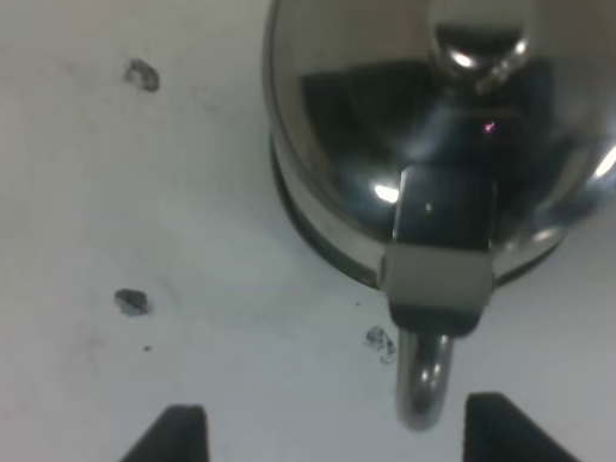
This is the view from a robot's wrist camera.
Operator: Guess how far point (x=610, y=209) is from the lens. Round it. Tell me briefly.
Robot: The camera sees point (x=610, y=209) at a depth of 8in.
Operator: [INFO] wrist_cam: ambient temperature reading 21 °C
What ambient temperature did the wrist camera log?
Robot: 21 °C
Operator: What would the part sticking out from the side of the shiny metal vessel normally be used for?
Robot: It looks like a handle, normally used for lifting or moving the vessel.
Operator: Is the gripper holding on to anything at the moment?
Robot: No, nothing
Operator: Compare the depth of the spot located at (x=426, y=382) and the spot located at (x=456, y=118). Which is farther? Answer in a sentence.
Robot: As for the spot located at (x=426, y=382) and the spot located at (x=456, y=118), the farther away is the spot located at (x=426, y=382).
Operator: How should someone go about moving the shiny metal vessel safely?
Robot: Check whether it is hot or full, then keep it level and move it slowly.
